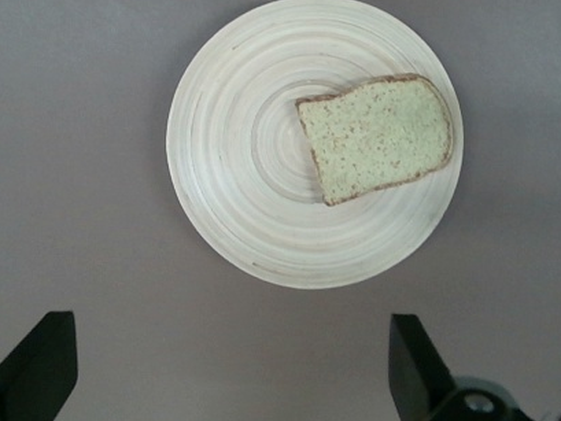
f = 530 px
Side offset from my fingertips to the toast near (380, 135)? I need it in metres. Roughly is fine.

Roughly 0.13 m to the right.

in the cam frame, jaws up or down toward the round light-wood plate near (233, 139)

Up, in the image.

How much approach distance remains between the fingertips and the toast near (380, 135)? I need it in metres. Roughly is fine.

The toast near (380, 135): 0.38 m.

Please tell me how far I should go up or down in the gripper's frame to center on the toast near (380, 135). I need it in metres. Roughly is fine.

Shift 0.04 m up.

